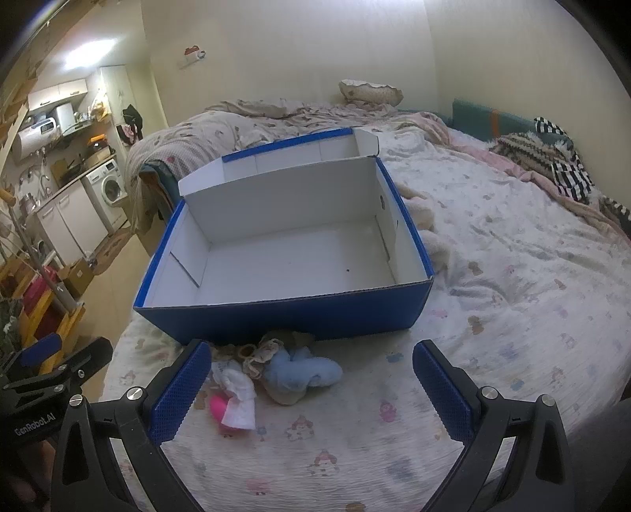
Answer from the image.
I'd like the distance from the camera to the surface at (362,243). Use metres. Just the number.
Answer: 0.388
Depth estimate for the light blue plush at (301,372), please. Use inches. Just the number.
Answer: 8.7
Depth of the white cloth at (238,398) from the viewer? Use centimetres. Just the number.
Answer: 20.9
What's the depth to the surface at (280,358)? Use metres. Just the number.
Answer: 0.234
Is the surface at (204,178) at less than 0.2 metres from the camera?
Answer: no
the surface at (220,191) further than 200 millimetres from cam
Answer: yes
